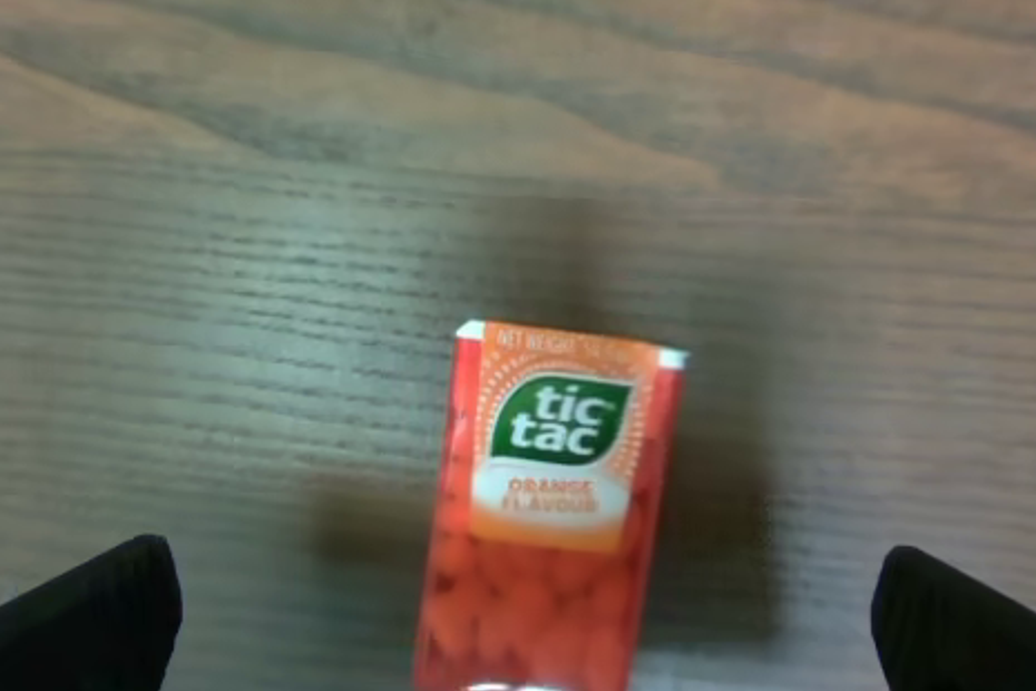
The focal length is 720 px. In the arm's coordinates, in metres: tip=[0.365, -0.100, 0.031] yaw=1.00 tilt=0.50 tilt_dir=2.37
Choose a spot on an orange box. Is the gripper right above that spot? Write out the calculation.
Orange box: pixel (553, 647)
Spot straight below the gripper: (507, 552)
Error right in the image ≈ 0.008 m
Error up in the image ≈ -0.015 m
Image right, in the arm's axes = (cos(yaw), sin(yaw)) = (cos(1.00), sin(1.00)) = (0.540, 0.841)
Image up, in the arm's axes = (-sin(yaw), cos(yaw)) = (-0.841, 0.540)
Move = error right · image right + error up · image up = 0.008 · (0.540, 0.841) + (-0.015) · (-0.841, 0.540) = (0.017, -0.001) m
New position = tip + move = (0.365, -0.100) + (0.017, -0.001) = (0.382, -0.101) m
Length of the move = √(0.017² + (-0.001)²) = 0.017 m
Lined up (within 0.02 m)? 0.017 < 0.02, so yes
